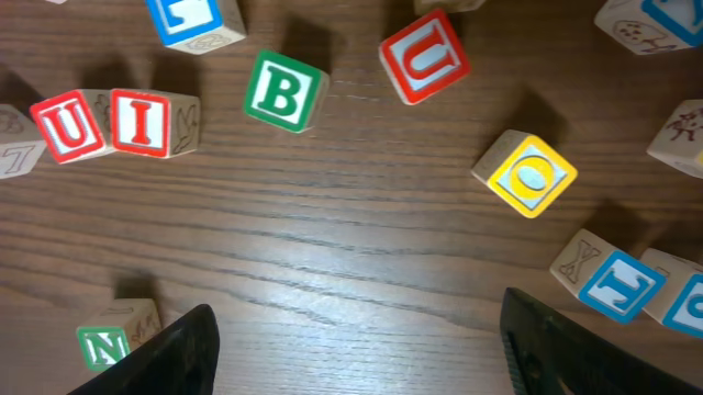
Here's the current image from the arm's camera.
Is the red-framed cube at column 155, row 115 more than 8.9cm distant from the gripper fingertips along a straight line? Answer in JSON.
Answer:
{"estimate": true}
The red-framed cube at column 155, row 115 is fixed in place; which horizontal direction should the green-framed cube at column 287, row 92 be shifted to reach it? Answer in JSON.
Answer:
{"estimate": "left"}
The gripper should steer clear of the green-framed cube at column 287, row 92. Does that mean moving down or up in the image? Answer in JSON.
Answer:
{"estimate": "down"}
